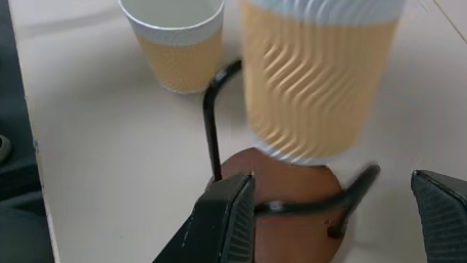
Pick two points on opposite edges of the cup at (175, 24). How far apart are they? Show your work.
Real span ≈ 6.7 cm
Edge pixels: (139, 43), (224, 0)
Span in the image = √((224 − 139)² + (43 − 0)²) = 95 px
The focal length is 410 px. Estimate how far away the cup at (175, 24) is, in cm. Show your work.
Distance = focal length × real span / span in the image = 410 × 6.7 / 95 = 28.9 cm
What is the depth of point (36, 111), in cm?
31.8
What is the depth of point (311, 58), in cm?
15.0
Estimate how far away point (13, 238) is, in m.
0.421
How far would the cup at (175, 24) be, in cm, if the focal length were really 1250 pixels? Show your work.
Distance = focal length × real span / span in the image = 1250 × 6.7 / 95 = 88.2 cm
